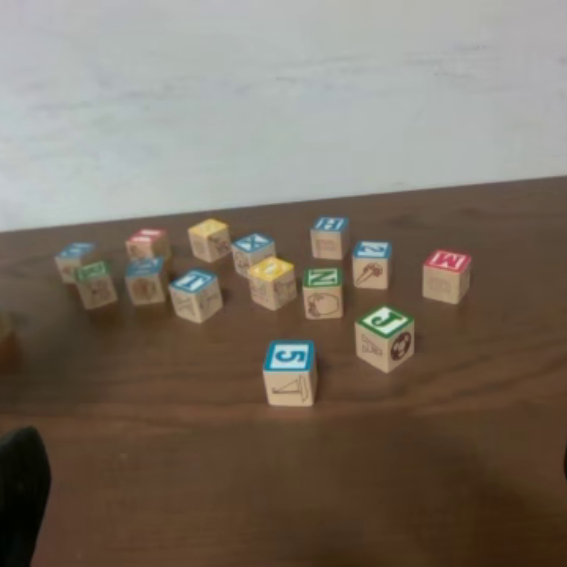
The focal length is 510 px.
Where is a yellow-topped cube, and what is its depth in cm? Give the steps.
Pixel: (208, 235)
Endpoints: (206, 221), (215, 260)
Size in the image = sqrt((215 - 206)^2 + (260 - 221)^2) = 40 px
Actual size ≈ 3.9 cm
Depth = focal length * actual size / size in the image = 510 * 3.9 / 40 = 49.7 cm
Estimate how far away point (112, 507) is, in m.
0.282
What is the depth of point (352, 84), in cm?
55.1
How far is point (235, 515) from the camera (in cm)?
27.0
